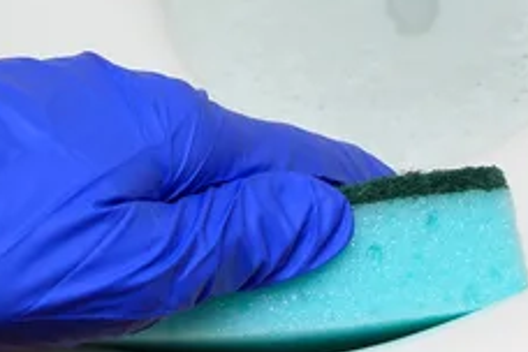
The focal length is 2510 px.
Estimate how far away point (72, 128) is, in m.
0.506
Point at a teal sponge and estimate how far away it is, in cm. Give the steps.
Location: (371, 279)
Opposite edges: (130, 348), (510, 218)
Span in the image = sqrt((510 - 130)**2 + (348 - 218)**2) = 402 px
Actual span ~ 8.5 cm
Depth = focal length * actual span / span in the image = 2510 * 8.5 / 402 = 53.1 cm
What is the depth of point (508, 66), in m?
0.735
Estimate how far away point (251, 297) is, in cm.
52.8
